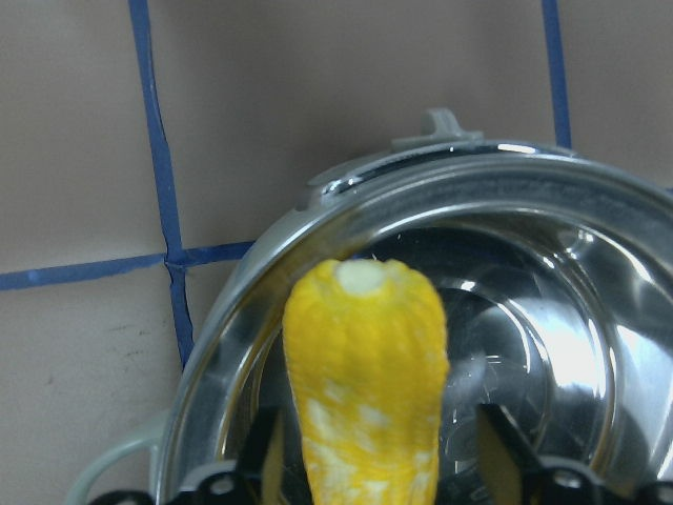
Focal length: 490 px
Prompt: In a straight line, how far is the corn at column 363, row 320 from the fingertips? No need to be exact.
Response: 0.04 m

